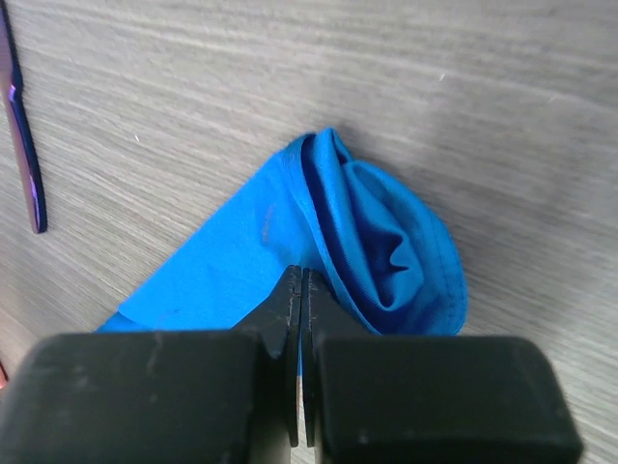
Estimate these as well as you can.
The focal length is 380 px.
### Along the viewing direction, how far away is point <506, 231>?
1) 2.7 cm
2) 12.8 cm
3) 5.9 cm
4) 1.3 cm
2) 12.8 cm

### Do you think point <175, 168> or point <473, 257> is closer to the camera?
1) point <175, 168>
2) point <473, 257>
2) point <473, 257>

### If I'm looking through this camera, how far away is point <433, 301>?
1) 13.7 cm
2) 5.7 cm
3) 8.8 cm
1) 13.7 cm

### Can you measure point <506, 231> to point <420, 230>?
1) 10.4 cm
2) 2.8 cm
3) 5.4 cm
2) 2.8 cm

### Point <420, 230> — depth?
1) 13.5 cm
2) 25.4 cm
1) 13.5 cm

